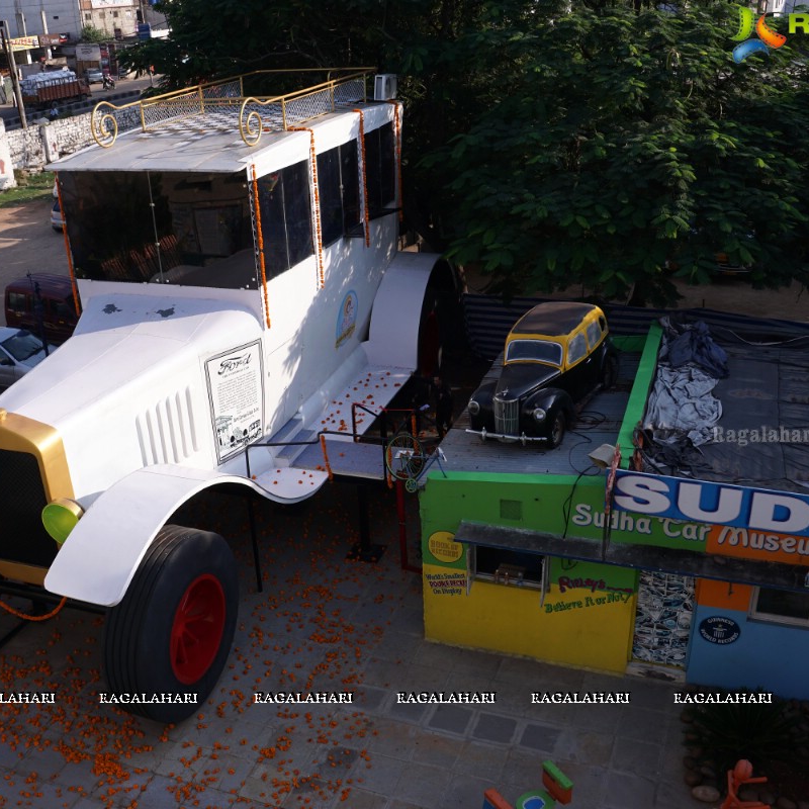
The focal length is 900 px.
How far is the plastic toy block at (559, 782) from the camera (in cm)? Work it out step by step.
Edge pixels: (542, 766), (572, 797)
Physical size ≈ 34.1 cm
Apparent size = √((572 - 542)² + (797 - 766)²) = 43 px
Distance from the camera = focal length · physical size / apparent size = 900 · 34.1 / 43 = 713.7 cm
